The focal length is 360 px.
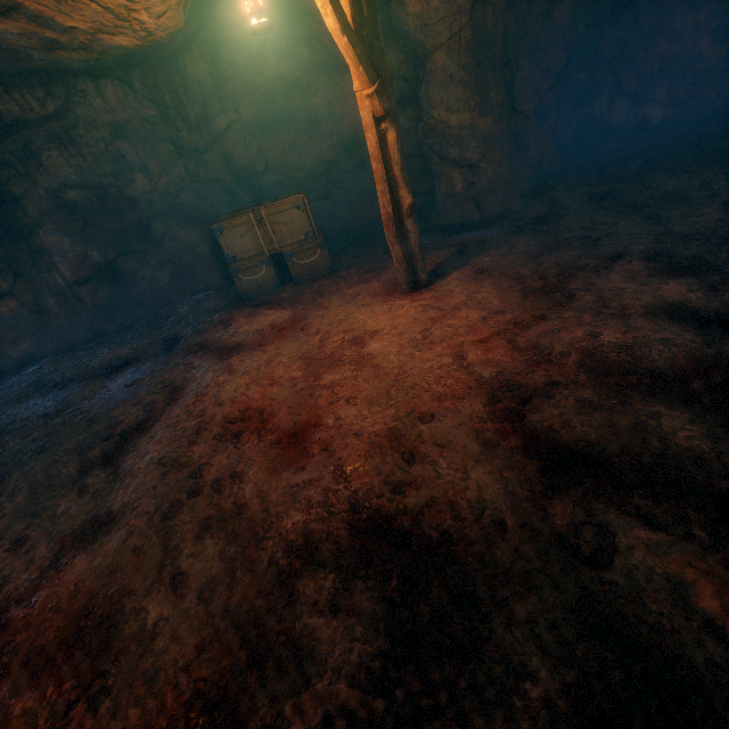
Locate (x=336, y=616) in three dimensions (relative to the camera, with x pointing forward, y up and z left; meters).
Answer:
(2.19, -1.52, 0.17)

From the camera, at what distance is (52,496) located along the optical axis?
13.0 ft

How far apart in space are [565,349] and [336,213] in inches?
360

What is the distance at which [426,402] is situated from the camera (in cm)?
359

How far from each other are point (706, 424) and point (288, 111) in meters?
11.5

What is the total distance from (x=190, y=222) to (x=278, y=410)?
29.3 ft

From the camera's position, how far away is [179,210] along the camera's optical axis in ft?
35.7

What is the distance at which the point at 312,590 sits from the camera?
7.66 ft

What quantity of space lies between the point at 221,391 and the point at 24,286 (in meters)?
7.74

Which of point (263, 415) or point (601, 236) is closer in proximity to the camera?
point (263, 415)

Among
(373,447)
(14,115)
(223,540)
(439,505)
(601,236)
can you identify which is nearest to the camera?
(439,505)

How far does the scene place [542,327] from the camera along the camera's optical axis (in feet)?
13.8

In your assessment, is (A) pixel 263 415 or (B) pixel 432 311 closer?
(A) pixel 263 415

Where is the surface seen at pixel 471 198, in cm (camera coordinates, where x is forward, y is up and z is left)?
(860, 391, -251)

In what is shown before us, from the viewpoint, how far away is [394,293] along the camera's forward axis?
6.36 m

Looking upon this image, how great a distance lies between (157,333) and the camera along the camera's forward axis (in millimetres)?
8359

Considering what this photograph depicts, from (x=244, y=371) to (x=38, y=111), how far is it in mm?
7585

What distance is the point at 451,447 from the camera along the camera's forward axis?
3045mm

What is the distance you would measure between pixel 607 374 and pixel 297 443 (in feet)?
9.88

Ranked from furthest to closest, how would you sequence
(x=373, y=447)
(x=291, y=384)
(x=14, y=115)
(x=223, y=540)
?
(x=14, y=115), (x=291, y=384), (x=373, y=447), (x=223, y=540)

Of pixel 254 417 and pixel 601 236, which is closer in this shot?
pixel 254 417

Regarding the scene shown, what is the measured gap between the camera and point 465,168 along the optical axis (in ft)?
27.0

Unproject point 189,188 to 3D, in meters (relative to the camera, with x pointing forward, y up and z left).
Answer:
(10.80, 5.21, 5.18)
